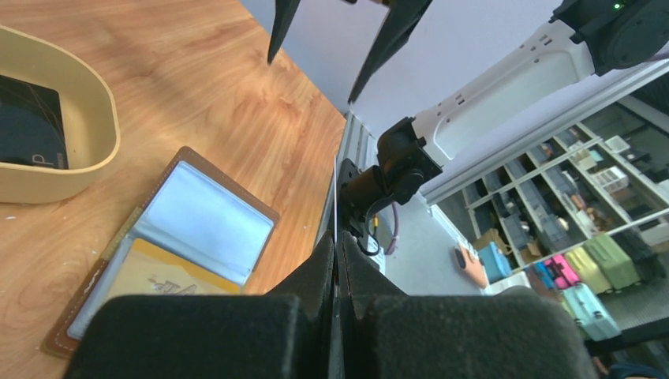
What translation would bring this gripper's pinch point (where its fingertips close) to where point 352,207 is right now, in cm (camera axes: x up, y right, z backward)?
(-0.2, 1.8, -34.5)

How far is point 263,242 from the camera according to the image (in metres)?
0.293

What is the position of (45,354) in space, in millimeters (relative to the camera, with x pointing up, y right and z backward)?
(-84, -153, -175)

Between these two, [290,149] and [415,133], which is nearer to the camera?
[415,133]

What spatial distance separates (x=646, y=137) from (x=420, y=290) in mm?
5195

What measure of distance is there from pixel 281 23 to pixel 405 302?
21.7 cm

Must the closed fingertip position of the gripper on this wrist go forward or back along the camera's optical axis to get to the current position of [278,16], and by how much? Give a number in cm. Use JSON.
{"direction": "forward", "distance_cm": 6.0}

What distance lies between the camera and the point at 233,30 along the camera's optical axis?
53.0 centimetres

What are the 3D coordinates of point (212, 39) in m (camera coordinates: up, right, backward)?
(0.214, -0.178, -0.471)

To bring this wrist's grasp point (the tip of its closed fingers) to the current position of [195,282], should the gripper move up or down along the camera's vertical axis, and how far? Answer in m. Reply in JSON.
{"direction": "down", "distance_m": 0.046}

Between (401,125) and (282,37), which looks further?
(401,125)

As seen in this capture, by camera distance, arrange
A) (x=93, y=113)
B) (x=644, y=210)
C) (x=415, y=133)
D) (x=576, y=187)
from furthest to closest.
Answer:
(x=576, y=187) > (x=644, y=210) > (x=415, y=133) > (x=93, y=113)

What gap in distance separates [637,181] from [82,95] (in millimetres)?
4893

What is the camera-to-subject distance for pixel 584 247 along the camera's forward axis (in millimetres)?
3443

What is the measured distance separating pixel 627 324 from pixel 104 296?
14.002 feet

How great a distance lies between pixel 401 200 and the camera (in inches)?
18.35

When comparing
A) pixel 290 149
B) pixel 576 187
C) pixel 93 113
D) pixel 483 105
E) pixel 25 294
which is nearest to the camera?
pixel 25 294

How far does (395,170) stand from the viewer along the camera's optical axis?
0.442 meters

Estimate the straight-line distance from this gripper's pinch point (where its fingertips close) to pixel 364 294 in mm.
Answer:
72

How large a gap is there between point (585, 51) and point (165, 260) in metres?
0.426

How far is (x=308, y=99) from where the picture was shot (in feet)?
2.016

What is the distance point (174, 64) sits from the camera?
0.377 m

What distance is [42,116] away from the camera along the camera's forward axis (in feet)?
0.736

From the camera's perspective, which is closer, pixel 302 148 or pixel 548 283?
pixel 302 148

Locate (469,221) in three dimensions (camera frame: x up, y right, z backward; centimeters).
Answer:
(-40.8, 185.2, -487.3)

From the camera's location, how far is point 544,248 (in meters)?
3.849

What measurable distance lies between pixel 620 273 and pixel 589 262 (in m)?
0.262
